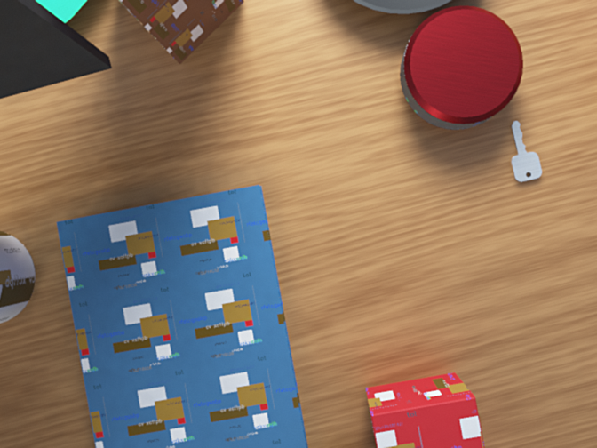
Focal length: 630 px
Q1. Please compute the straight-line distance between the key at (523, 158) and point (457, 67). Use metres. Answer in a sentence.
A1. Point (457, 67) lies at a distance from the key at (523, 158) of about 0.089 m.

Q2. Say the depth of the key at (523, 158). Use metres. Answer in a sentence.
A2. The range from the camera to the key at (523, 158) is 0.473 m.

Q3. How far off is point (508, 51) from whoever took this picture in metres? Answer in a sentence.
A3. In this image, the depth of point (508, 51) is roughly 0.443 m.

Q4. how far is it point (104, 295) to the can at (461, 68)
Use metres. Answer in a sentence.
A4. The estimated distance from the can at (461, 68) to point (104, 295) is 0.312 m.

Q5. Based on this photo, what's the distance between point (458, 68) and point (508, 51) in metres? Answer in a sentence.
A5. Measured in 3D, the distance from point (458, 68) to point (508, 51) is 0.037 m.

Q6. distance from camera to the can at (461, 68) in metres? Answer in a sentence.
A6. The estimated depth of the can at (461, 68) from the camera is 0.445 m.

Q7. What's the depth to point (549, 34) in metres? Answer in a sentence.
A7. The photo places point (549, 34) at a depth of 0.476 m.

